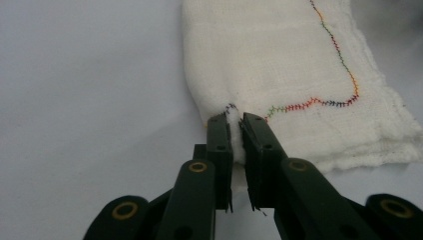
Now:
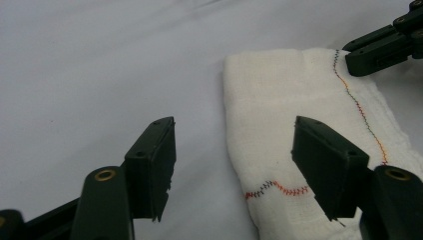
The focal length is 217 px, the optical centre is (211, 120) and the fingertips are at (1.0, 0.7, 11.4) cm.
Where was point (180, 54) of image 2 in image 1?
out of view
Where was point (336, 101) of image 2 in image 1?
[308, 32]
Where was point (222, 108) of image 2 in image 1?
[181, 38]
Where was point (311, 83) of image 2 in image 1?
[282, 12]
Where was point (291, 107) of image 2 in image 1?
[257, 36]
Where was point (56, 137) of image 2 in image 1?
out of view
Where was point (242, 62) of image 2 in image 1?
out of view
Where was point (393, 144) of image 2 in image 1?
[367, 80]
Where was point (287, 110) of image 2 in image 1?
[252, 39]
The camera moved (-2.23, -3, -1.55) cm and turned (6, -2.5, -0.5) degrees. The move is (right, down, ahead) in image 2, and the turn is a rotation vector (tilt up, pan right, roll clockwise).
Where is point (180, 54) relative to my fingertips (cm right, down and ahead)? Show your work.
In image 1: out of view, so can't triangulate
Estimated depth ≈ 19.3 cm
Right of the camera = (x − centre x) × depth ÷ focal length = (180 − 211) × 19.3 ÷ 217 = -2.8 cm
Down from the camera = (y − centre y) × depth ÷ focal length = (54 − 120) × 19.3 ÷ 217 = -5.9 cm
Offset = (right, down, depth) − fingertips = (-2.8, -5.9, 19.3) − (1.0, 0.7, 11.4) = (-3.8, -6.6, 7.9) cm
Between the fingers? no
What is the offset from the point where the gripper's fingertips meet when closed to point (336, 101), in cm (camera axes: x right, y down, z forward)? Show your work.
In image 1: (308, 32)
Lens distortion: small
Corrected for the turn = (308, 32) rotated by (-6, 2.5, 0.5) degrees = (317, 57)
Shift in y = 57 − 101 = -44 px
Pixels from centre = 57 − 120 = -63 px
Depth = (focal length × move down − pixels from centre × move ahead) ÷ shift = (217 × (-3) − (-63) × (-1.55)) ÷ (-44) = (-651 − 97.65) ÷ (-44) = -748.65 ÷ (-44) = 17.0 cm
Right of the camera = (x − centre x) × depth ÷ focal length = (336 − 211) × 17.0 ÷ 217 = 9.8 cm
Down from the camera = (y − centre y) × depth ÷ focal length = (101 − 120) × 17.0 ÷ 217 = -1.5 cm
Offset = (right, down, depth) − fingertips = (9.8, -1.5, 17.0) − (1.0, 0.7, 11.4) = (8.8, -2.2, 5.6) cm
Between the fingers? no
